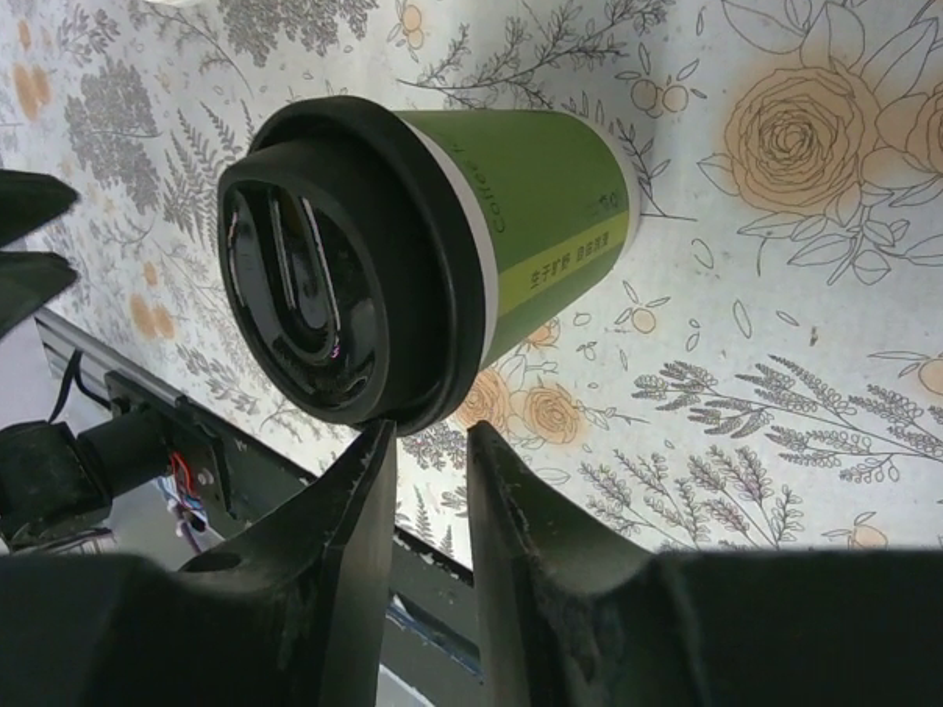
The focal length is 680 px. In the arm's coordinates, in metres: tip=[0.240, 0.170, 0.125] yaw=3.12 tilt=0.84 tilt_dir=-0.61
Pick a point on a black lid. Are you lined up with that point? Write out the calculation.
Black lid: at (347, 261)
Spot straight below the gripper: (470, 399)
Gap right in the image ≈ -0.023 m
Gap up in the image ≈ 0.033 m
Image right, in the arm's axes = (cos(yaw), sin(yaw)) = (cos(3.12), sin(3.12)) = (-1.000, 0.022)
Image up, in the arm's axes = (-sin(yaw), cos(yaw)) = (-0.022, -1.000)
Move = gap right * image right + gap up * image up = -0.023 * (-1.000, 0.022) + 0.033 * (-0.022, -1.000) = (0.022, -0.034) m
New position = tip + move = (0.240, 0.170) + (0.022, -0.034) = (0.262, 0.136) m
Length of the move = sqrt(0.022^2 + (-0.034)^2) = 0.040 m
Lined up (within 0.02 m)? 0.040 >= 0.02, so no
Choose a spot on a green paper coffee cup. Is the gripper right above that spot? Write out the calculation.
Green paper coffee cup: at (425, 227)
Spot straight below the gripper: (470, 399)
Gap right in the image ≈ -0.011 m
Gap up in the image ≈ 0.040 m
Image right, in the arm's axes = (cos(yaw), sin(yaw)) = (cos(3.12), sin(3.12)) = (-1.000, 0.022)
Image up, in the arm's axes = (-sin(yaw), cos(yaw)) = (-0.022, -1.000)
Move = gap right * image right + gap up * image up = -0.011 * (-1.000, 0.022) + 0.040 * (-0.022, -1.000) = (0.010, -0.040) m
New position = tip + move = (0.240, 0.170) + (0.010, -0.040) = (0.250, 0.130) m
Length of the move = sqrt(0.010^2 + (-0.040)^2) = 0.041 m
Lined up (within 0.02 m)? 0.041 >= 0.02, so no
